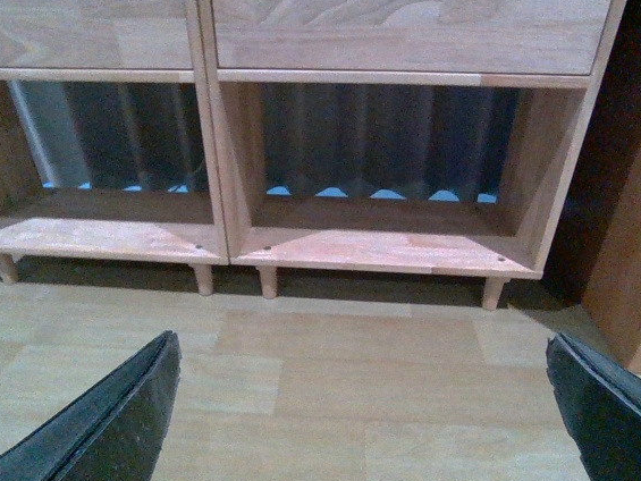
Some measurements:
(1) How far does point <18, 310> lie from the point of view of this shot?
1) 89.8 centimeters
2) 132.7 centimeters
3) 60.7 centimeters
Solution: 1) 89.8 centimeters
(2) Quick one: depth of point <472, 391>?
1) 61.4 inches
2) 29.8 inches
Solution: 2) 29.8 inches
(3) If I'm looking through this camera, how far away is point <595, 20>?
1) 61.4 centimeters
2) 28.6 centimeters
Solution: 1) 61.4 centimeters
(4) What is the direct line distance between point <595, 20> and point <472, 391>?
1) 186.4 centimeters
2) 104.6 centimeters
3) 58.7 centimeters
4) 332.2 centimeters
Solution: 3) 58.7 centimeters
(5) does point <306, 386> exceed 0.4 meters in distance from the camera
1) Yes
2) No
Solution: 1) Yes
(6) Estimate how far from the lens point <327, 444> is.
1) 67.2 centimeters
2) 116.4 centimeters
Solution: 1) 67.2 centimeters
